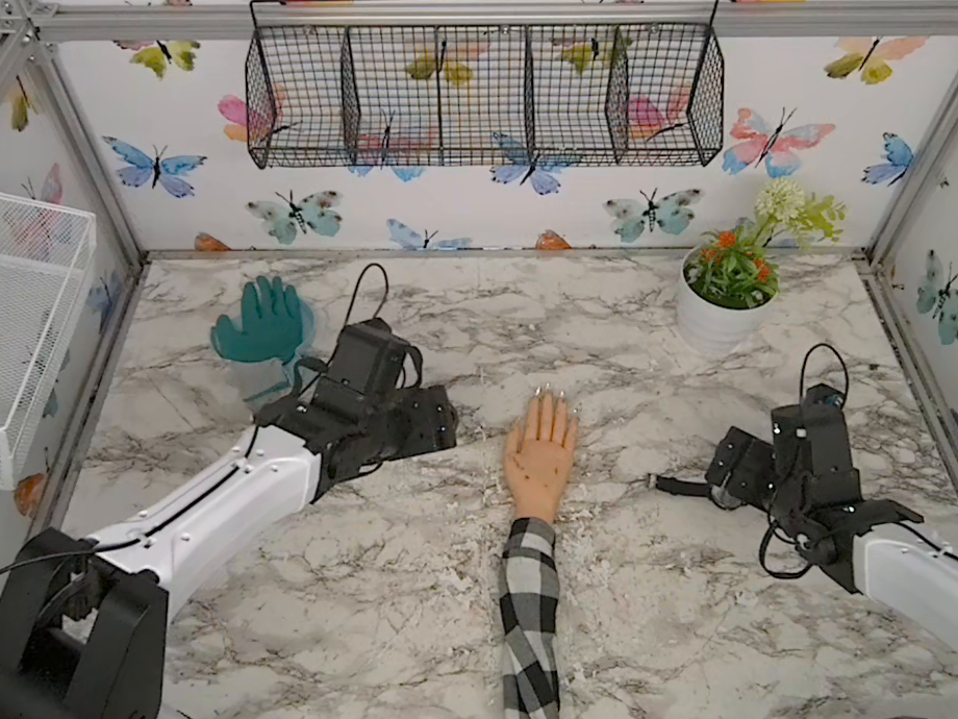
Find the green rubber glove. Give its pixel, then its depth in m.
(275, 323), 1.139 m
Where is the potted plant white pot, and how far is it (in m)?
(730, 277), 0.998 m
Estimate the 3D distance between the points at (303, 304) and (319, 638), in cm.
49.3
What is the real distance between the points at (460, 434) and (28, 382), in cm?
52.8
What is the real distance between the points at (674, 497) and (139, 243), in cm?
89.4
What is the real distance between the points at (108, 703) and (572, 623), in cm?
55.8
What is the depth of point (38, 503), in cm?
102.1
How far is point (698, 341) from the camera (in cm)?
110.4
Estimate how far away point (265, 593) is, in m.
0.899
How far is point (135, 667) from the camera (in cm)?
43.7
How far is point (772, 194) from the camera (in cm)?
102.5
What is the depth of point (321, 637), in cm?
87.0
